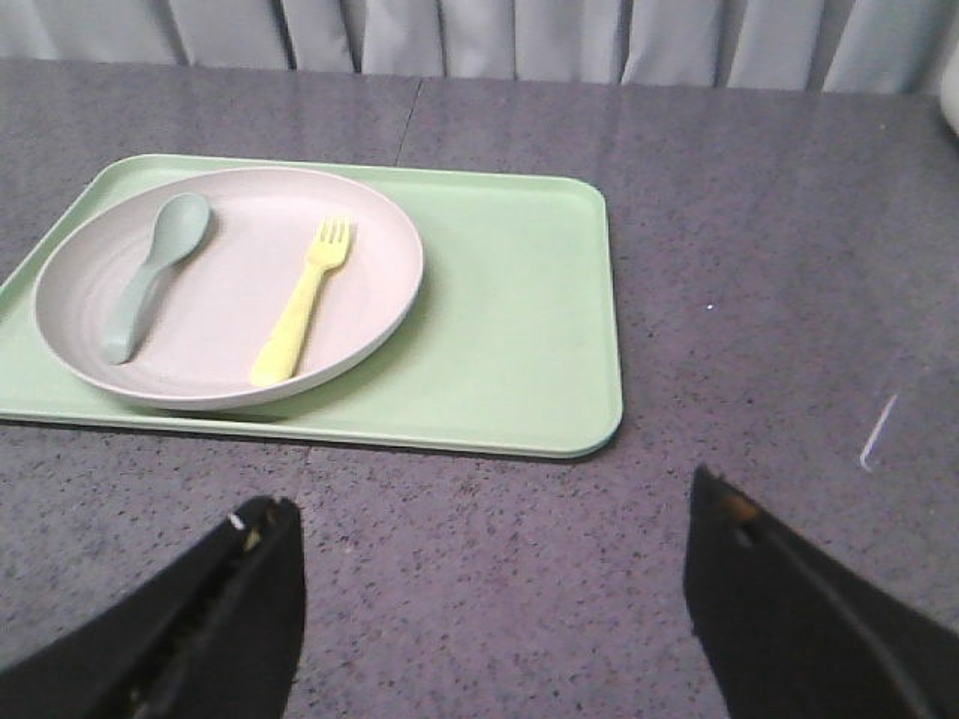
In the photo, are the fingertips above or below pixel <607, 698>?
above
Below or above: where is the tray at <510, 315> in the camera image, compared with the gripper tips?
above
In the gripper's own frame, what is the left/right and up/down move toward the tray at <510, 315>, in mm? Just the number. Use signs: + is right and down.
16, 74
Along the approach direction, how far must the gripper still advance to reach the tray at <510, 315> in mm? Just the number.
338
